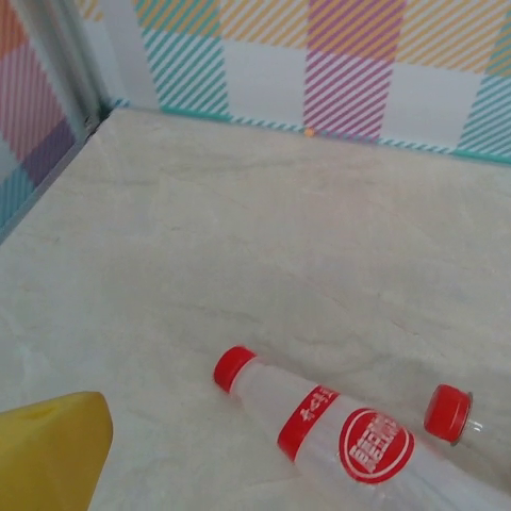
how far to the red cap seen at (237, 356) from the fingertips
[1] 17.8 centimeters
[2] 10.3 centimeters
[1] 17.8 centimeters
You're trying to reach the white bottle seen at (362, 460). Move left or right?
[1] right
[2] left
[1] right
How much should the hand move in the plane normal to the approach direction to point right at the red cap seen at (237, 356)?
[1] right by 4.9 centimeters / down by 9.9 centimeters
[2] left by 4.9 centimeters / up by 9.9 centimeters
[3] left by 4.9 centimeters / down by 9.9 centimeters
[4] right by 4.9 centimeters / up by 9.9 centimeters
[3] left by 4.9 centimeters / down by 9.9 centimeters
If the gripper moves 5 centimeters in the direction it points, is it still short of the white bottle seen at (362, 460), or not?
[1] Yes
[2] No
[1] Yes
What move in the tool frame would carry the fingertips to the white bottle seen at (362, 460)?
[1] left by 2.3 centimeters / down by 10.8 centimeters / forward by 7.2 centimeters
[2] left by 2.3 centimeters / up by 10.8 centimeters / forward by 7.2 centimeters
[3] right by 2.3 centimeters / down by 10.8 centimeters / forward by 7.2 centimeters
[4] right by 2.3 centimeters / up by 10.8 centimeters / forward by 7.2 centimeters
[3] right by 2.3 centimeters / down by 10.8 centimeters / forward by 7.2 centimeters
